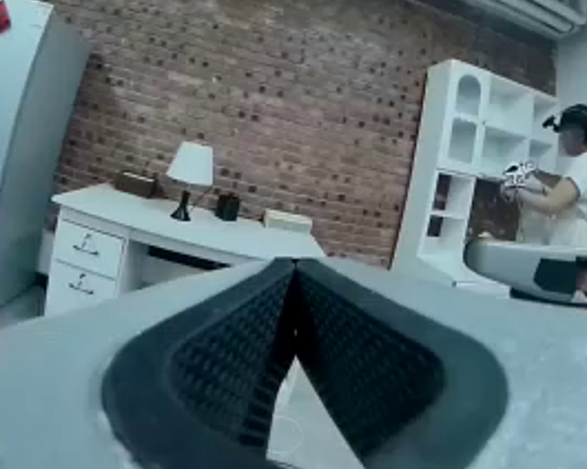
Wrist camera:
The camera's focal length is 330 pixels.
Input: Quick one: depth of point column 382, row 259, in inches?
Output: 87.2 inches
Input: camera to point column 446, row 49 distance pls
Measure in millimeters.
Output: 1932 millimeters
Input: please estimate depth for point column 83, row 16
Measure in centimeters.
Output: 151.2 centimeters
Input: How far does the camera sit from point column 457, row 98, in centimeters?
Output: 176.1 centimeters
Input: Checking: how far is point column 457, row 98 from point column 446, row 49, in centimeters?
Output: 49.1 centimeters
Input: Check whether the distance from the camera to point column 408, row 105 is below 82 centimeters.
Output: no
